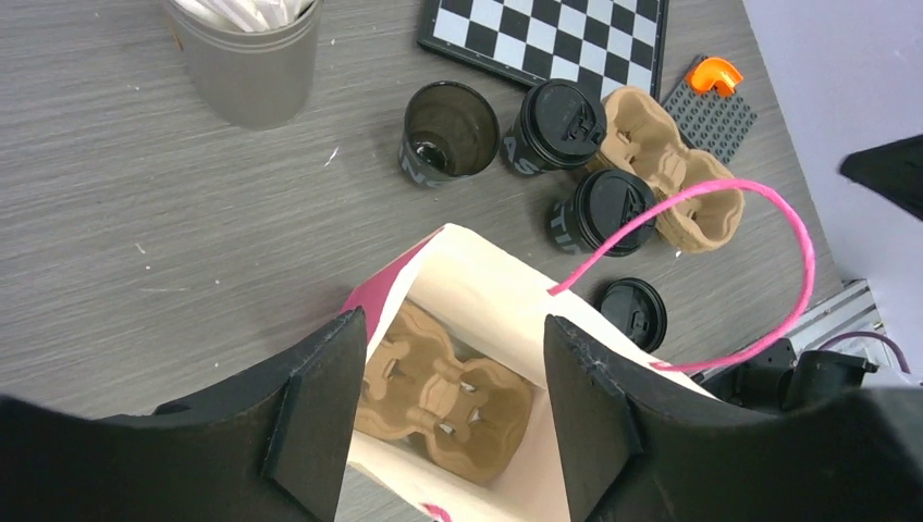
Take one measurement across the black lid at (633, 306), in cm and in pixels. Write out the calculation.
Actual size ≈ 8.7 cm
Edge pixels: (609, 285), (664, 333)
Apparent size = sqrt((664 - 609)^2 + (333 - 285)^2) = 73 px
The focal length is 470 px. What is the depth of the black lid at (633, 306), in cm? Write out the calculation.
Distance from the camera = focal length * actual size / apparent size = 470 * 8.7 / 73 = 56.0 cm
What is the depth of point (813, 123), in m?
0.70
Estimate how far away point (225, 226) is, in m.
0.43
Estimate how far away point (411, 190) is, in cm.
49.4
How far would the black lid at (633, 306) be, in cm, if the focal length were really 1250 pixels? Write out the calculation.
Distance from the camera = focal length * actual size / apparent size = 1250 * 8.7 / 73 = 149.0 cm
